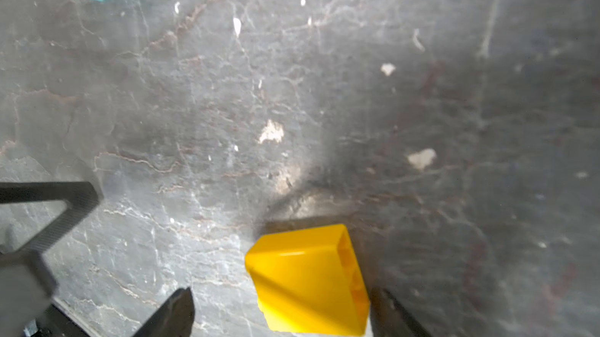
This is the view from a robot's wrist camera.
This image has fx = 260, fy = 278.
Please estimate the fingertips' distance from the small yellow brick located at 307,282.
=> Approx. 0.013 m
